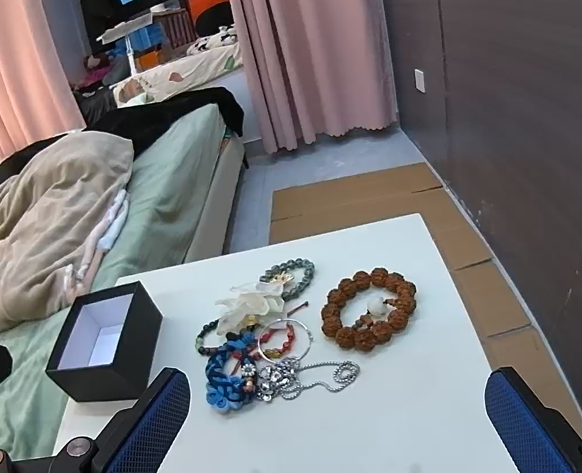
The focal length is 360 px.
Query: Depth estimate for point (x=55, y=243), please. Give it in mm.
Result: I'd say 564 mm.
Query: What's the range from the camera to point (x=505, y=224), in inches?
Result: That's 32 in.
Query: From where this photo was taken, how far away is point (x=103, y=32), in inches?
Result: About 70 in.
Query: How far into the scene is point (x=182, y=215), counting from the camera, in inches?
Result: It's 34 in away.
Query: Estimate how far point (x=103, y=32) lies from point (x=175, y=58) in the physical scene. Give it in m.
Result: approx 0.55 m
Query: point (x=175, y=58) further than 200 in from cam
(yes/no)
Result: No.
